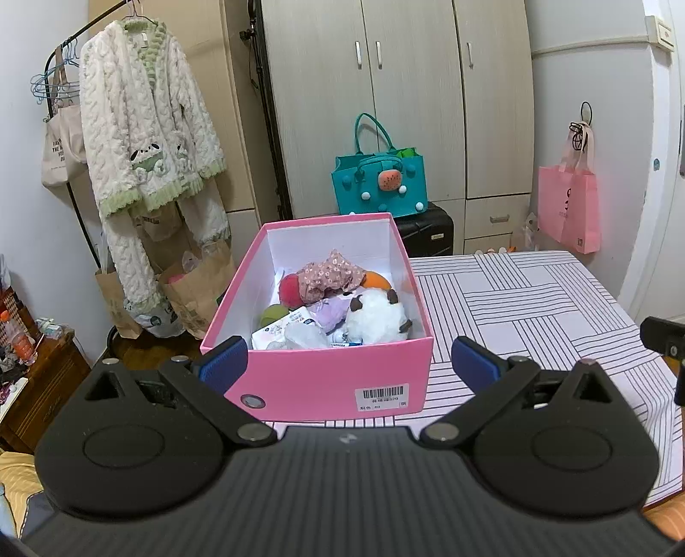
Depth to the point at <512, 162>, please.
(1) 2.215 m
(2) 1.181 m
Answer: 2
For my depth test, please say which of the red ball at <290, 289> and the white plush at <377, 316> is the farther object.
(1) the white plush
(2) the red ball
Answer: 2
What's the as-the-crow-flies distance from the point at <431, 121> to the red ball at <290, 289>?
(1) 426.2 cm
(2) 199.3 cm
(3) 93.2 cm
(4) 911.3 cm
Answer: 3
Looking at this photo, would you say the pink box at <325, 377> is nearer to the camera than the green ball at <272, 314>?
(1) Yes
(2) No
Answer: 1
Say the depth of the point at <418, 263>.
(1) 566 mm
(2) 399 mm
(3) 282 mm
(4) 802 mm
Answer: 1
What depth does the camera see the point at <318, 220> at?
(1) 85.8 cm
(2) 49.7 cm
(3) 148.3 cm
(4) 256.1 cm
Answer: 2
